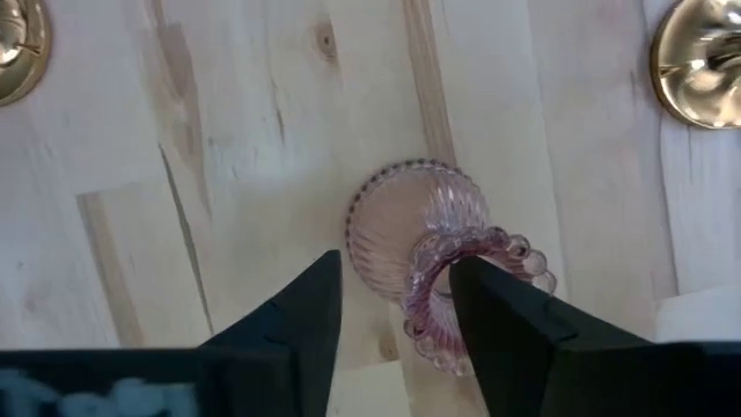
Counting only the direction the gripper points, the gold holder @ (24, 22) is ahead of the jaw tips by 3.1 in.
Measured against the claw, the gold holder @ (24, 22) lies left.
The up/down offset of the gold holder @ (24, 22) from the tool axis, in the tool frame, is 2.9 in up.
